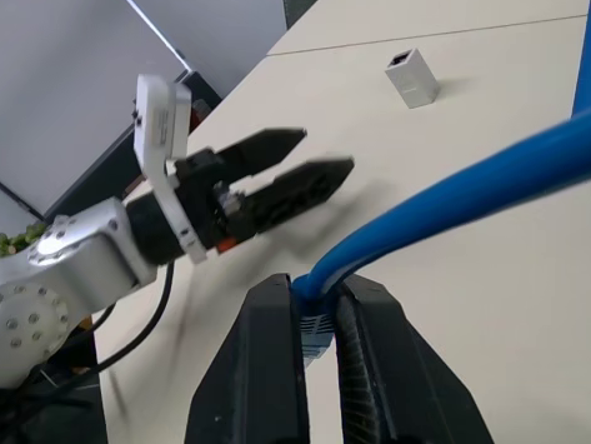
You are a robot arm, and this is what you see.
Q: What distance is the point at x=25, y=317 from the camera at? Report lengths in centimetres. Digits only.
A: 26.6
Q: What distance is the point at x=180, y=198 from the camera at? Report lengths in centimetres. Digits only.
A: 28.6
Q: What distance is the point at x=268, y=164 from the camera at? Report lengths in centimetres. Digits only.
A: 33.6
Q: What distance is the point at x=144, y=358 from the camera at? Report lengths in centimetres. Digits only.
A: 35.4
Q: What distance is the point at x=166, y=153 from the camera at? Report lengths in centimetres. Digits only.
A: 27.3
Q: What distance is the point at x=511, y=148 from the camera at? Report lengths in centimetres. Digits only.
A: 5.7
